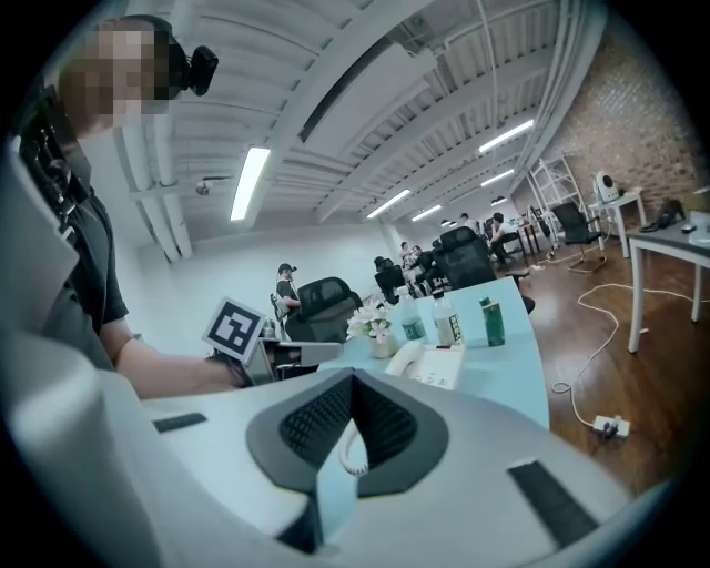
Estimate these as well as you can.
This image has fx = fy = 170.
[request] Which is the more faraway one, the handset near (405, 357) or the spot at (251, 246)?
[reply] the spot at (251, 246)
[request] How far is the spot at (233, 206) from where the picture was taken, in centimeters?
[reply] 166.1 cm
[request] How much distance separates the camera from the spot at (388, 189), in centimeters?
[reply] 405.4 cm
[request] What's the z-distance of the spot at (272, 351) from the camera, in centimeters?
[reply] 18.9 cm
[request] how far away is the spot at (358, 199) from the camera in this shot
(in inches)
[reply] 156.8 in
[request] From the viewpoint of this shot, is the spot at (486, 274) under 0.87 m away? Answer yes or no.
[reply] no
